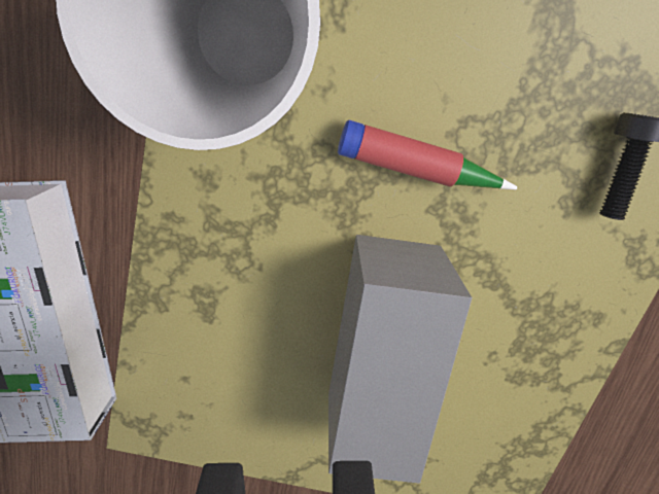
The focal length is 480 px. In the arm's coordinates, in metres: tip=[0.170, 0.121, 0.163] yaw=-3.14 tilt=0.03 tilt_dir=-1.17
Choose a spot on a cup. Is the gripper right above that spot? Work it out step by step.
Cup: pixel (194, 63)
Where the gripper would land: (309, 256)
Gap right in the image ≈ -0.047 m
Gap up in the image ≈ 0.097 m
Image right, in the arm's axes = (cos(yaw), sin(yaw)) = (cos(-3.14), sin(-3.14)) = (-1.000, -0.002)
Image up, in the arm's axes = (-sin(yaw), cos(yaw)) = (0.002, -1.000)
Move = gap right × image right + gap up × image up = -0.047 × (-1.000, -0.002) + 0.097 × (0.002, -1.000) = (0.047, -0.097) m
Goal = tip + move = (0.170, 0.121) + (0.047, -0.097) = (0.217, 0.024) m
Distance to move = √(0.047² + (-0.097)²) = 0.108 m
Lined up (within 0.02 m)? 0.108 ≥ 0.02, so no
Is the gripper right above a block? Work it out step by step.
Block: pixel (394, 355)
Where the gripper would land: (309, 256)
Gap right in the image ≈ 0.039 m
Gap up in the image ≈ -0.022 m
Image right, in the arm's axes = (cos(yaw), sin(yaw)) = (cos(-3.14), sin(-3.14)) = (-1.000, -0.002)
Image up, in the arm's axes = (-sin(yaw), cos(yaw)) = (0.002, -1.000)
Move = gap right × image right + gap up × image up = 0.039 × (-1.000, -0.002) + (-0.022) × (0.002, -1.000) = (-0.039, 0.022) m
Goal = tip + move = (0.170, 0.121) + (-0.039, 0.022) = (0.131, 0.143) m
Distance to move = √((-0.039)² + 0.022²) = 0.045 m
Lined up (within 0.02 m)? 0.045 ≥ 0.02, so no
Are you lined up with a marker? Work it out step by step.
Marker: pixel (414, 157)
Where the gripper would land: (309, 256)
Gap right in the image ≈ 0.050 m
Gap up in the image ≈ 0.056 m
Image right, in the arm's axes = (cos(yaw), sin(yaw)) = (cos(-3.14), sin(-3.14)) = (-1.000, -0.002)
Image up, in the arm's axes = (-sin(yaw), cos(yaw)) = (0.002, -1.000)
Move = gap right × image right + gap up × image up = 0.050 × (-1.000, -0.002) + 0.056 × (0.002, -1.000) = (-0.050, -0.056) m
Goal = tip + move = (0.170, 0.121) + (-0.050, -0.056) = (0.120, 0.065) m
Distance to move = √((-0.050)² + (-0.056)²) = 0.075 m
Lined up (within 0.02 m)? 0.075 ≥ 0.02, so no
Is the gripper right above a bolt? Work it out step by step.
Bolt: pixel (629, 162)
Where the gripper would land: (309, 256)
Gap right in the image ≈ 0.151 m
Gap up in the image ≈ 0.053 m
Image right, in the arm's axes = (cos(yaw), sin(yaw)) = (cos(-3.14), sin(-3.14)) = (-1.000, -0.002)
Image up, in the arm's axes = (-sin(yaw), cos(yaw)) = (0.002, -1.000)
Move = gap right × image right + gap up × image up = 0.151 × (-1.000, -0.002) + 0.053 × (0.002, -1.000) = (-0.151, -0.053) m
Goal = tip + move = (0.170, 0.121) + (-0.151, -0.053) = (0.019, 0.068) m
Distance to move = √((-0.151)² + (-0.053)²) = 0.160 m
Lined up (within 0.02 m)? 0.160 ≥ 0.02, so no
